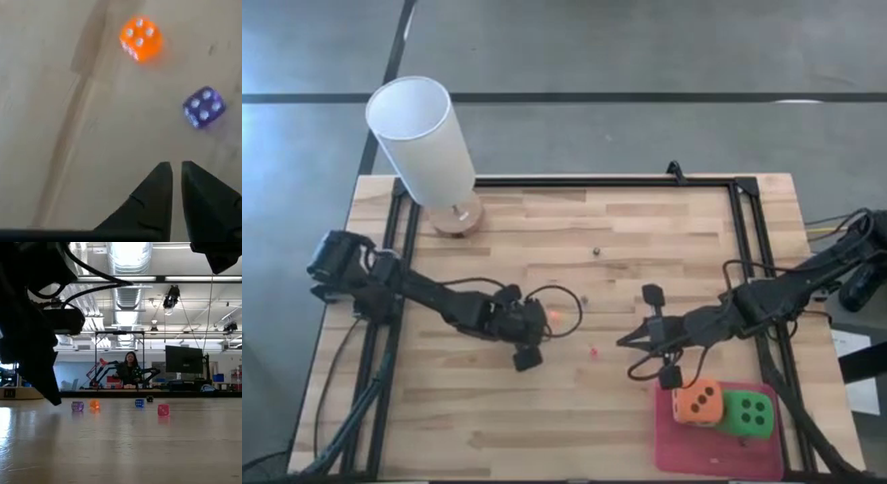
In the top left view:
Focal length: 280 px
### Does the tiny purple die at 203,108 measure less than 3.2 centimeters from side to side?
Yes

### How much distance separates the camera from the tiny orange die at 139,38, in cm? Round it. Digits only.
12

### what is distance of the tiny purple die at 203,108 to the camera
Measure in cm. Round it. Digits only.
11

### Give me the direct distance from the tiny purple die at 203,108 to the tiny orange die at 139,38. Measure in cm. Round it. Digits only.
4

